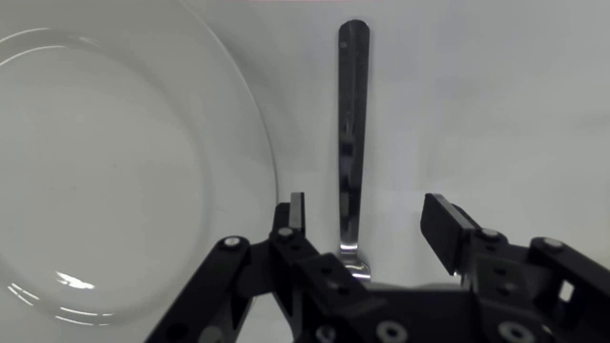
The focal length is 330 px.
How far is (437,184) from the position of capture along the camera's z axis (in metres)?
0.174

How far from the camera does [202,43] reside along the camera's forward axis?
0.511ft

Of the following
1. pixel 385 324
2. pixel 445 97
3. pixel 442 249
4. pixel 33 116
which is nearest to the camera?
pixel 385 324

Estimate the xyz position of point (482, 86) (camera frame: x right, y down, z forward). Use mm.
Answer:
(91, -42, 163)

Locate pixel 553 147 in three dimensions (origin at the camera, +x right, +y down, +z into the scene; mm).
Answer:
(126, -12, 163)

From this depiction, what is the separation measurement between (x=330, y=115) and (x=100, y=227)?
0.156m

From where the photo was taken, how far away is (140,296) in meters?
0.205

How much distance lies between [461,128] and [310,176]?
0.083 meters

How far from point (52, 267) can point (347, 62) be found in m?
0.225

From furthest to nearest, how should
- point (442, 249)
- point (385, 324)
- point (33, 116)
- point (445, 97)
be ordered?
1. point (33, 116)
2. point (445, 97)
3. point (442, 249)
4. point (385, 324)

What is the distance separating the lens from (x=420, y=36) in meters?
0.162

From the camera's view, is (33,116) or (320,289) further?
(33,116)

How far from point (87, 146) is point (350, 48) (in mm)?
161

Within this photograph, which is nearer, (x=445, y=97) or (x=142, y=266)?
(x=445, y=97)

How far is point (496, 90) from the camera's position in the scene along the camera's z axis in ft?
0.532

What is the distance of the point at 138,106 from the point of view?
0.602ft

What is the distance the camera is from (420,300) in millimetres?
84

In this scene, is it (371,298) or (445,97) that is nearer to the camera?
(371,298)

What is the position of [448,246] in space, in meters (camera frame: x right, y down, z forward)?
(0.060, 0.030, 0.132)

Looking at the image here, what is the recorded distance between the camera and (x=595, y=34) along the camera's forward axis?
0.499 ft

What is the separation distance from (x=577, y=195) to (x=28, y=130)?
0.307 metres

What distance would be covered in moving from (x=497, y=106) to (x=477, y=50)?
0.030 metres

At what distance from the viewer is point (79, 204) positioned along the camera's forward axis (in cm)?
20.1
